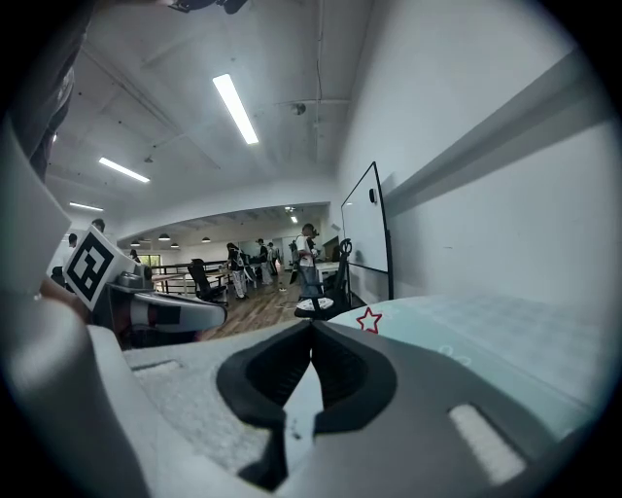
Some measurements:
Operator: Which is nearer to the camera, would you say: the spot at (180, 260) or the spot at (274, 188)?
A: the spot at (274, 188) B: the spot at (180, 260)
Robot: A
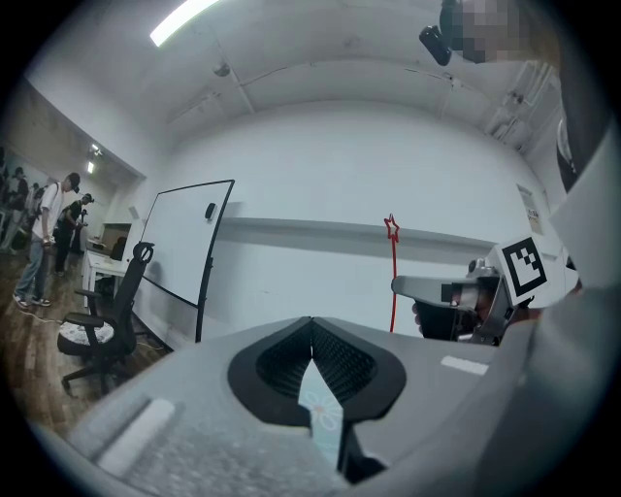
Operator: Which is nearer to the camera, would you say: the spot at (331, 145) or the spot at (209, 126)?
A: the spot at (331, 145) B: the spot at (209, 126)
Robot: A
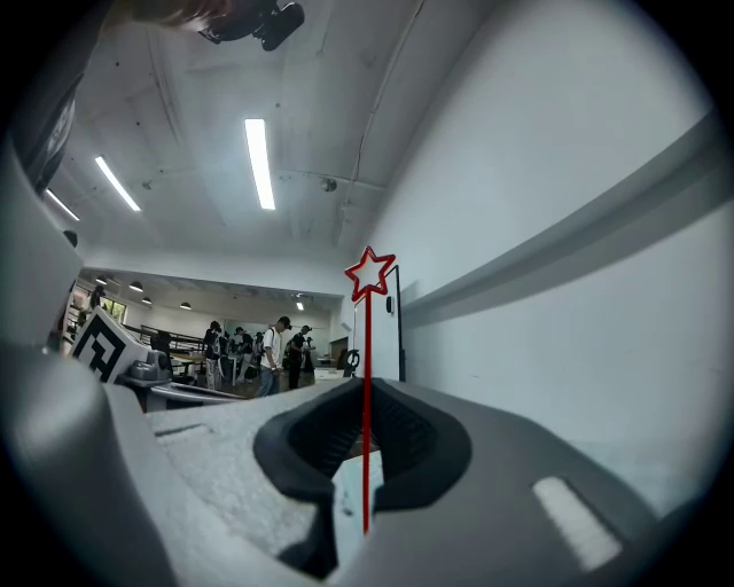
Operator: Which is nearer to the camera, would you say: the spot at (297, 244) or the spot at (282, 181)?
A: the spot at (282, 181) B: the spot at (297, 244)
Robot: A
